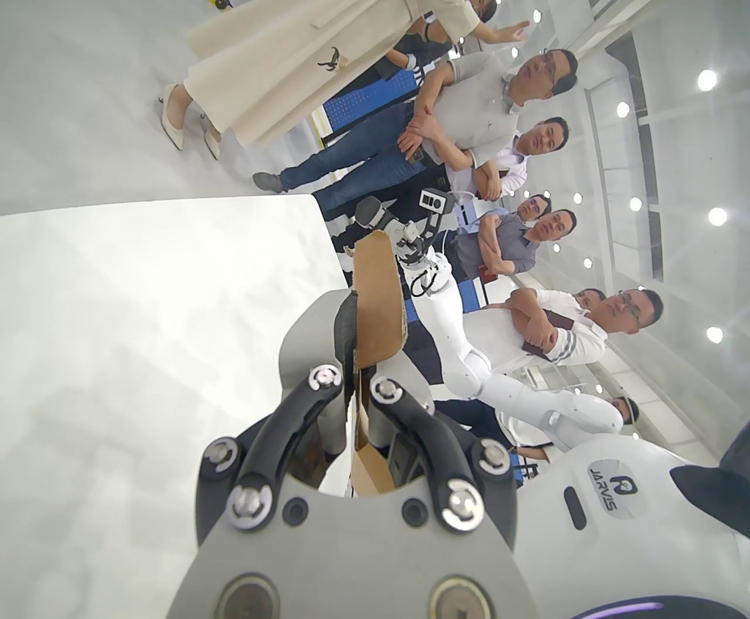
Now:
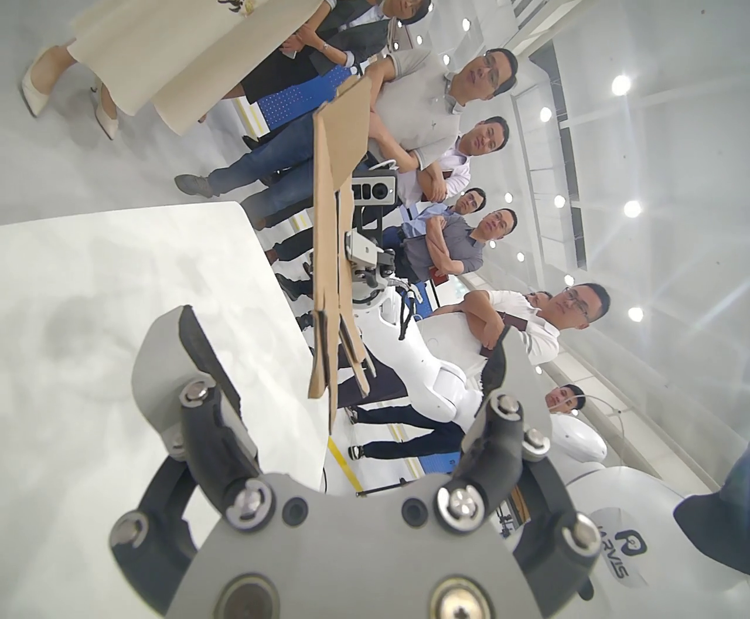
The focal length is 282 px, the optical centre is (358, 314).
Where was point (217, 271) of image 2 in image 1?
[300, 245]
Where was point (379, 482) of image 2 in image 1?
hidden
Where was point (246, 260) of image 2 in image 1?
[319, 240]
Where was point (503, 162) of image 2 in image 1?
[573, 159]
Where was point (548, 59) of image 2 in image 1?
[626, 51]
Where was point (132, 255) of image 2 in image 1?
[252, 225]
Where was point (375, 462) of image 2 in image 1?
hidden
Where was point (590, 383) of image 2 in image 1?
[656, 405]
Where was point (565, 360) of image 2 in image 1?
[630, 377]
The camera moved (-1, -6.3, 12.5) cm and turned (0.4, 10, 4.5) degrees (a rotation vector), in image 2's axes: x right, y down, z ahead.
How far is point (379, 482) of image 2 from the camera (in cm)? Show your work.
Same point in image 1: hidden, so can't triangulate
Depth ≈ 265.7 cm
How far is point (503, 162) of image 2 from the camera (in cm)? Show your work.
Same point in image 1: (573, 159)
Lens distortion: too large to triangulate
Depth ≈ 464.7 cm
